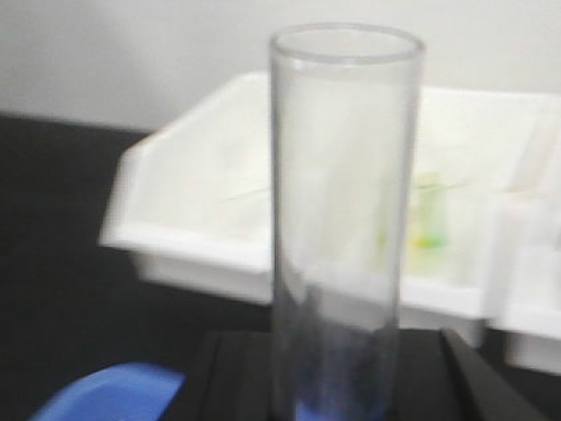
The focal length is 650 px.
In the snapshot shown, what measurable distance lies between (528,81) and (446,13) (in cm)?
10.1

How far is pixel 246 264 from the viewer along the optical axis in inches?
19.75

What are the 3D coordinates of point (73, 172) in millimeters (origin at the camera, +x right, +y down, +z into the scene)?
(-257, -48, 836)

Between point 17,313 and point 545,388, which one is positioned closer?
point 545,388

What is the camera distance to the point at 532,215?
421 mm

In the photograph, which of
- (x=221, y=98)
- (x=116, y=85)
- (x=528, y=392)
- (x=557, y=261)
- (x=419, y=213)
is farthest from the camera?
(x=116, y=85)

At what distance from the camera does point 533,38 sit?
58.7cm

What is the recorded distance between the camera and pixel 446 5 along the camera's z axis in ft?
2.00

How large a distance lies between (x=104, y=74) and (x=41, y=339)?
1.351 ft

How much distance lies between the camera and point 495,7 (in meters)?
0.59

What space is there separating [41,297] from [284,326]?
1.848ft

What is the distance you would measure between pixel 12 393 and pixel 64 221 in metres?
0.26

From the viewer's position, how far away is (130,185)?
21.71 inches

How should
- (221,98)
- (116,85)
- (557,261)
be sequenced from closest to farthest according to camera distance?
(557,261) → (221,98) → (116,85)

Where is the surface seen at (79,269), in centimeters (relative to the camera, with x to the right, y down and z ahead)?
(-19.1, 5.7, 64.4)

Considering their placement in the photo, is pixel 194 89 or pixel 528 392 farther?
pixel 194 89

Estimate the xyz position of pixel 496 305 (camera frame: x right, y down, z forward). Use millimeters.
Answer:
(139, 61, 413)

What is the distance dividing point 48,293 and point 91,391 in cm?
20.0

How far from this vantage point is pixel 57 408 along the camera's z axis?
42.8 cm

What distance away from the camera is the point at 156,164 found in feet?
1.86

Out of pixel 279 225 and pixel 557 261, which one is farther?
pixel 557 261

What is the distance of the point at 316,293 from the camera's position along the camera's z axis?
0.308 ft

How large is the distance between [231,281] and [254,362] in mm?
432
